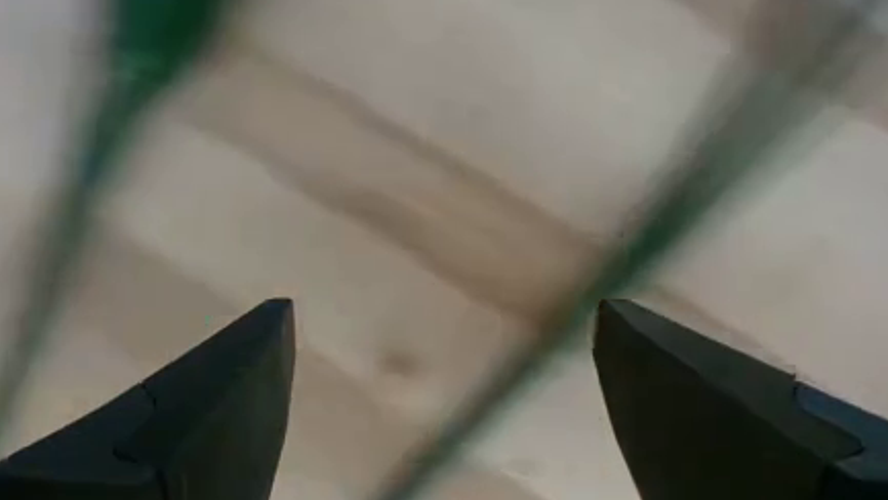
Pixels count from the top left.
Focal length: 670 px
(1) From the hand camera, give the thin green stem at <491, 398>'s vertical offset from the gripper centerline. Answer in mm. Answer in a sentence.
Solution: Nudge it 42 millimeters down.
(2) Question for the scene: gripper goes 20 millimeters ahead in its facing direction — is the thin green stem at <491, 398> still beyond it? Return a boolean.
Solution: True
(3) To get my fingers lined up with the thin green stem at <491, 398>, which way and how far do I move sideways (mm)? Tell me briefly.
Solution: Best guess: 12 millimeters right.
